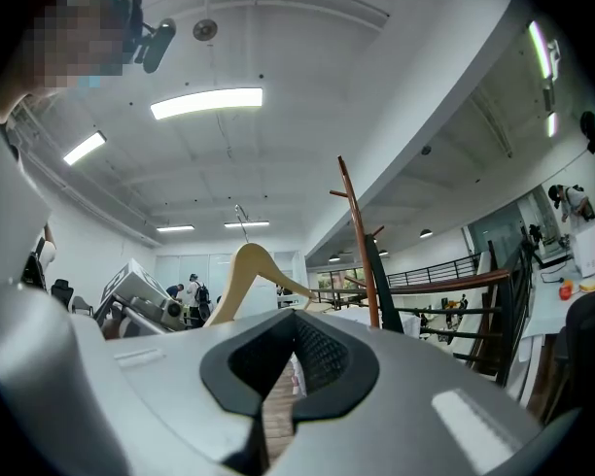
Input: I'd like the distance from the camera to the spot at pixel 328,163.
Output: 290.2 centimeters
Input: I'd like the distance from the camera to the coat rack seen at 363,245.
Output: 53.3 centimeters
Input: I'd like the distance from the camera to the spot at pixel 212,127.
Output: 200.5 centimeters
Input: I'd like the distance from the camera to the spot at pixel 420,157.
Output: 272.7 centimeters
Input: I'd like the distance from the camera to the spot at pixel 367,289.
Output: 48.9 centimeters
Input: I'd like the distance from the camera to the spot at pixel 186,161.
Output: 253.9 centimeters
